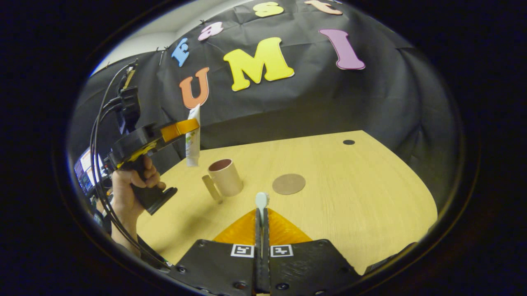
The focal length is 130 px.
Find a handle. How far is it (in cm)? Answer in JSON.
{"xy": [212, 188], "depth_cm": 28.4}
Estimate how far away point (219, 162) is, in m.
0.35
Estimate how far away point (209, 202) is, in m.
0.32
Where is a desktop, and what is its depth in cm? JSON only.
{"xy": [350, 197], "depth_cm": 23.4}
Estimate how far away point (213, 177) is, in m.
0.30
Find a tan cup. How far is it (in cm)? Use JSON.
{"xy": [226, 177], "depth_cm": 30.8}
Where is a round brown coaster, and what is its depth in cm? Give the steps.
Pixel: (288, 183)
Endpoints: (272, 187), (305, 180)
Size in the image = sqrt((305 - 272)**2 + (187 - 180)**2) = 34 px
Actual size ~ 9.0 cm
Distance = focal length * actual size / size in the image = 130 * 9.0 / 34 = 34.4 cm
